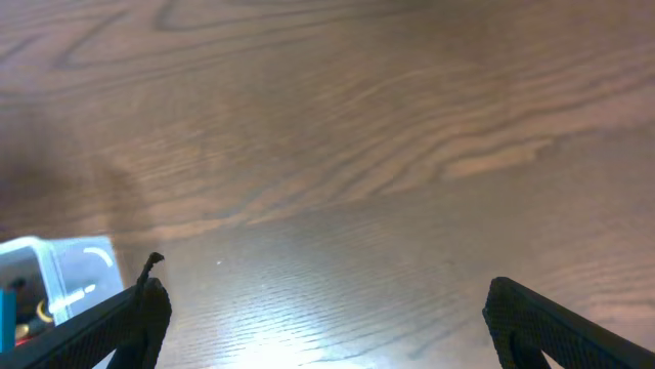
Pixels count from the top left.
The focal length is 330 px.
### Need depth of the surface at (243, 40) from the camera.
0.387 m

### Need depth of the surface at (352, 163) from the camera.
0.369 m

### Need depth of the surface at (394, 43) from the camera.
0.369 m

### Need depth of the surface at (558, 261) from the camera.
0.343 m

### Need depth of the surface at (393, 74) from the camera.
0.368 m

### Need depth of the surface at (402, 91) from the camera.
0.366 m

